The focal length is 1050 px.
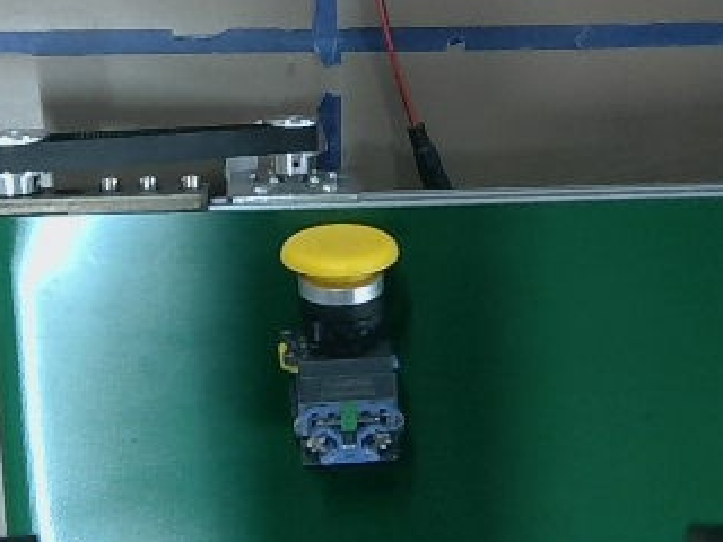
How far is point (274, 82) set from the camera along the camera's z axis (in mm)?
424

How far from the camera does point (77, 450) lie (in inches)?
14.88

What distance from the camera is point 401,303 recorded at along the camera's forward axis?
14.80 inches

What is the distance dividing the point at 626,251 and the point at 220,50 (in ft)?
0.579

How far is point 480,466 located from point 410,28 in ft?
0.571

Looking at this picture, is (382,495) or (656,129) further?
(656,129)

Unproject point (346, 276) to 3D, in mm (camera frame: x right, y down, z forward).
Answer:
(-5, 2, 354)

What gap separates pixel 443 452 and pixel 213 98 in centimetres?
16.7

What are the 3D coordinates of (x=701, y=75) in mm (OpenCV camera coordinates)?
(141, -82, 442)

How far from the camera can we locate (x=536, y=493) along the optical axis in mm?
399

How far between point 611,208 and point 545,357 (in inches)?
2.30

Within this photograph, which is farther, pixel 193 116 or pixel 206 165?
pixel 193 116

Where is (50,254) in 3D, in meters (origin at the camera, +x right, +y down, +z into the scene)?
(-0.109, -0.006, 0.359)

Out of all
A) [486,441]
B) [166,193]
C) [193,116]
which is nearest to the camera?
[166,193]

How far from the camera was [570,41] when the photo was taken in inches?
17.04

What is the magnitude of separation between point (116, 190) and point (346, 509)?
0.144m

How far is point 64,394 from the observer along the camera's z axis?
0.372m

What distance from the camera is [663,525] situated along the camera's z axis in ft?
1.338

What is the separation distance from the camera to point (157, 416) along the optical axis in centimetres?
37.8

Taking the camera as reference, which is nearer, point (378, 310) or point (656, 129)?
point (378, 310)

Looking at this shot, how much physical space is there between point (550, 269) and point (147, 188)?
0.145m

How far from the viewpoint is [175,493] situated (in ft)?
1.265

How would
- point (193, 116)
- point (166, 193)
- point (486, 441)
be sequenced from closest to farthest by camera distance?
point (166, 193)
point (486, 441)
point (193, 116)
